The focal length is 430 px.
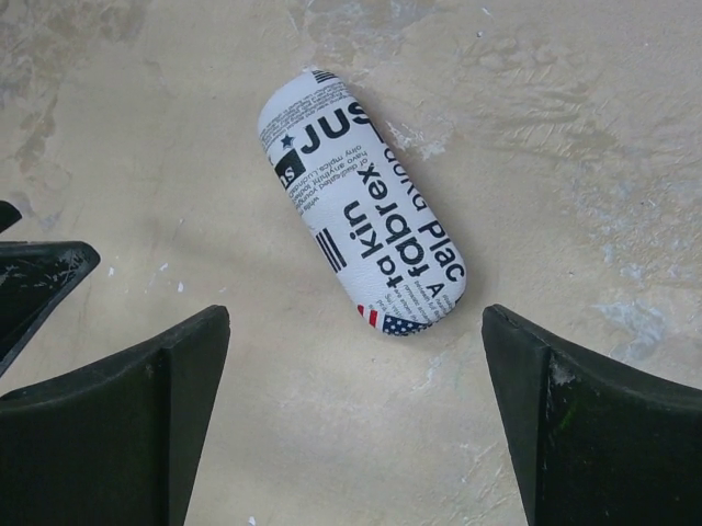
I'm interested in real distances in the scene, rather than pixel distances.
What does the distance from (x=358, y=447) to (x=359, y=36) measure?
25.0 centimetres

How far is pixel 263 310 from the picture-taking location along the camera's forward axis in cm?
28.2

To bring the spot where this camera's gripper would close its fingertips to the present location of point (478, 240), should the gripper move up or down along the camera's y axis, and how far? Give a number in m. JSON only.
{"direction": "up", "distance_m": 0.031}

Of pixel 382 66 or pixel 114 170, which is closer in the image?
pixel 382 66

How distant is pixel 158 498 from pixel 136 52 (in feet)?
1.143

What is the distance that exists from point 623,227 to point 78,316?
38.7 centimetres

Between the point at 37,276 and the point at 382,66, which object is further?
the point at 382,66

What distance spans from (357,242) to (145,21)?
0.269 metres

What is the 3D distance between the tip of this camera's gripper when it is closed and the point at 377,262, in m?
0.068

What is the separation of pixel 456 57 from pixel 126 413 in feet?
0.783

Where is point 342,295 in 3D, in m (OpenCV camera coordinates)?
(-0.009, 0.016, 0.262)

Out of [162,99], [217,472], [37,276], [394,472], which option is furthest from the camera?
[162,99]

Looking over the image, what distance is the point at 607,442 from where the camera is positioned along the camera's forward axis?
7.6 cm

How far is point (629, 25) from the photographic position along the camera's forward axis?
0.692ft

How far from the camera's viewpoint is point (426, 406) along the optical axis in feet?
0.791

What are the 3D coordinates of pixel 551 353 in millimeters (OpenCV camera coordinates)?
(45, 20, 99)

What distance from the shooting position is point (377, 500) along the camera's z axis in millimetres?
249

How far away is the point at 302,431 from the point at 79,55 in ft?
1.168

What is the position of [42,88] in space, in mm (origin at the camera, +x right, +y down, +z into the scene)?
(-278, -159, 374)

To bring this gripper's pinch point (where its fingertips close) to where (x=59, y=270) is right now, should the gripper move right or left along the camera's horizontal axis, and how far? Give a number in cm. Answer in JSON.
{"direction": "left", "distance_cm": 12.7}

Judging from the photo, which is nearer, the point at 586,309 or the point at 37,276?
the point at 37,276

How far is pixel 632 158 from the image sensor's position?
8.20 inches

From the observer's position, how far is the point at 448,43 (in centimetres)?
24.4

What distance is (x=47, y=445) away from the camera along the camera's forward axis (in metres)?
0.064

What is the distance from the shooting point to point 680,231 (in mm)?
200

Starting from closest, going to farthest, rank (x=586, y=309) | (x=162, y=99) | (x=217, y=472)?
(x=586, y=309) → (x=217, y=472) → (x=162, y=99)

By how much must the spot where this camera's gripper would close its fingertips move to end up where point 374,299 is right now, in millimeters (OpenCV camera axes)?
(9, 0, 67)
